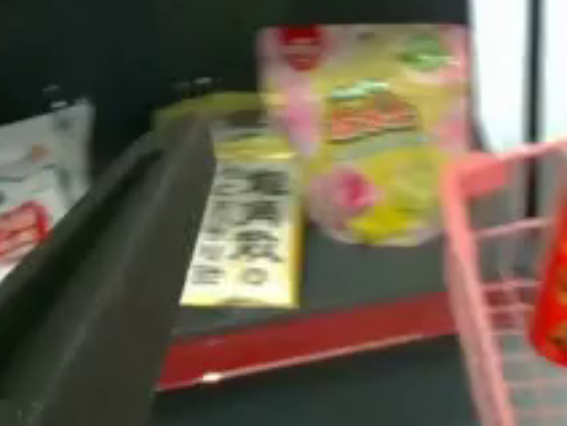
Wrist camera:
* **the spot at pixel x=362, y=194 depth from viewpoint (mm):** 765
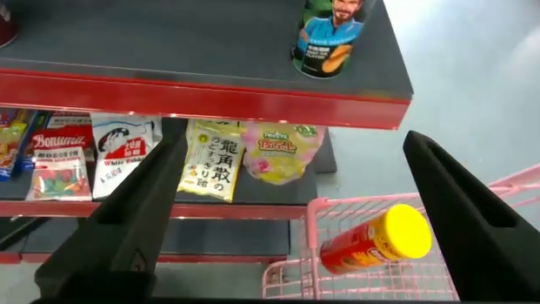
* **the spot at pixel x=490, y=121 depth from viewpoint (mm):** 1589
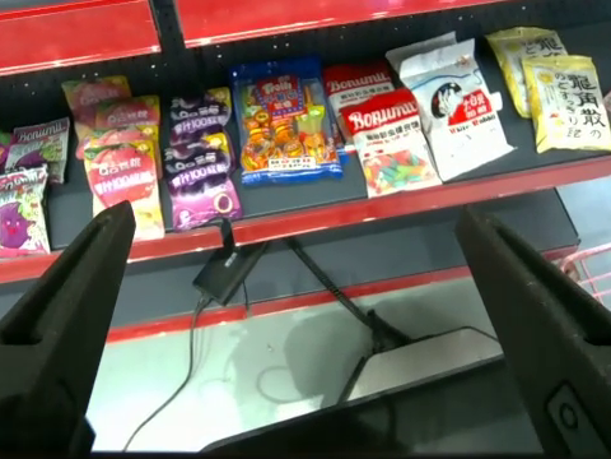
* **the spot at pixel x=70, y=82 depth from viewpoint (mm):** 704
